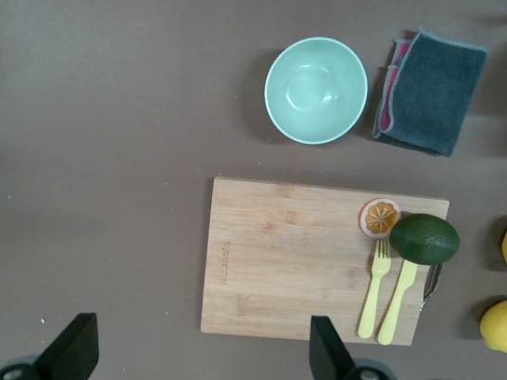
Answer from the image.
Q: Is the orange slice to your left, gripper-wise?
A: no
